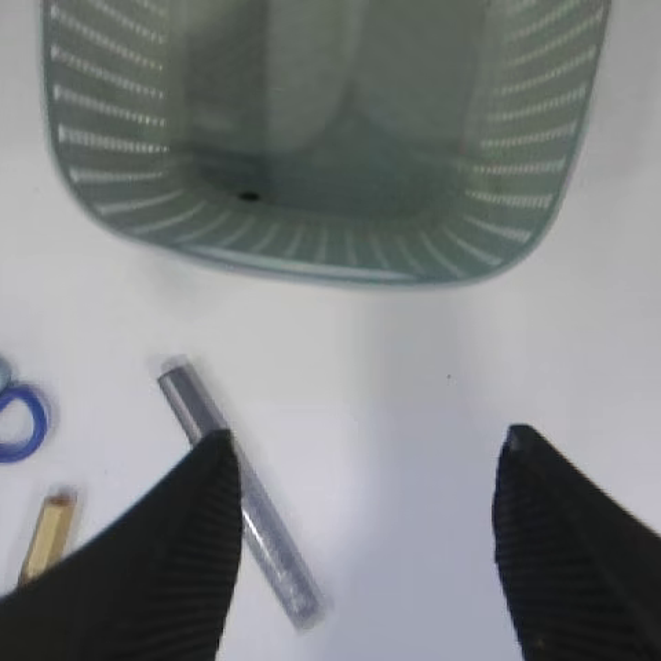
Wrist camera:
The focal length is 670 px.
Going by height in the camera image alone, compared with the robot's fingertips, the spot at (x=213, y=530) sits lower.
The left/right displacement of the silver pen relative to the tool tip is 4.1cm left.
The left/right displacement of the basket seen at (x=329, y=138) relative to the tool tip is 1.1cm left.
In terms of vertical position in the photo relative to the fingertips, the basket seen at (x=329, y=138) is further up.
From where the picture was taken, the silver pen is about 29.0cm away.
